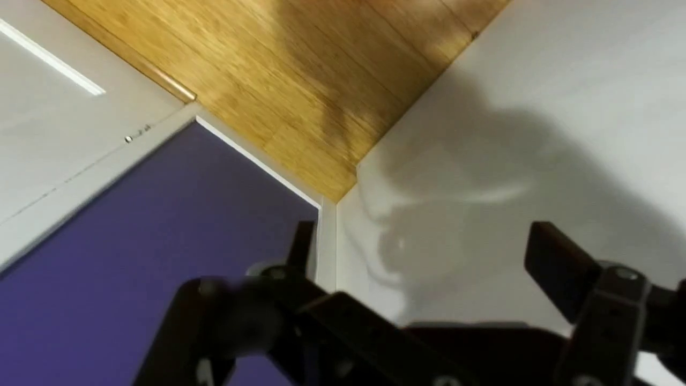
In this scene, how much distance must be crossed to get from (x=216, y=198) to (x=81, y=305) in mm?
443

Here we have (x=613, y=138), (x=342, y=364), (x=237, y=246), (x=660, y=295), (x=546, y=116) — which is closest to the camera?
(x=342, y=364)

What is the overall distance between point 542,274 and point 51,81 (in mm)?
1092

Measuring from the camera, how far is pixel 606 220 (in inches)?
17.07

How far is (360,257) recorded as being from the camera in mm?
980

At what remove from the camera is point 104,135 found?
0.849m

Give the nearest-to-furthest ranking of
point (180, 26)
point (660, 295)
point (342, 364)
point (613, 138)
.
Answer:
1. point (342, 364)
2. point (660, 295)
3. point (613, 138)
4. point (180, 26)

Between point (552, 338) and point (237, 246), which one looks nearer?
point (552, 338)

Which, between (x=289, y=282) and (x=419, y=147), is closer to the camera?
(x=289, y=282)

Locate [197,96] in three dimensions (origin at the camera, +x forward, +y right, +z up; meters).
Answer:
(1.263, -0.474, 0.317)

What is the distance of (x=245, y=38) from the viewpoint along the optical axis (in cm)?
119.1

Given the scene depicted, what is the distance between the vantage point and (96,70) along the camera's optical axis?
1.050m

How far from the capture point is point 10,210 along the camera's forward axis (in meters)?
0.568

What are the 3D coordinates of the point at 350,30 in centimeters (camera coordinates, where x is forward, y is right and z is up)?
(118.5, 1.5, 49.4)

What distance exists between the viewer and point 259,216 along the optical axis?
3.331ft

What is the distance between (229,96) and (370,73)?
0.459 m

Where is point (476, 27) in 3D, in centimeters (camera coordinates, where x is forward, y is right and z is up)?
(118.4, 39.5, 50.3)

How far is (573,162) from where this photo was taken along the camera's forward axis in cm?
52.6

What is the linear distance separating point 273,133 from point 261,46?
0.273m

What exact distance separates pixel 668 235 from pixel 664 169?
8.0 centimetres

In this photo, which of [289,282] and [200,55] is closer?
[289,282]

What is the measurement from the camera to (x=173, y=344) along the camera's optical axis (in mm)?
87

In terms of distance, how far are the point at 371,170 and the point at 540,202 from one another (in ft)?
2.595
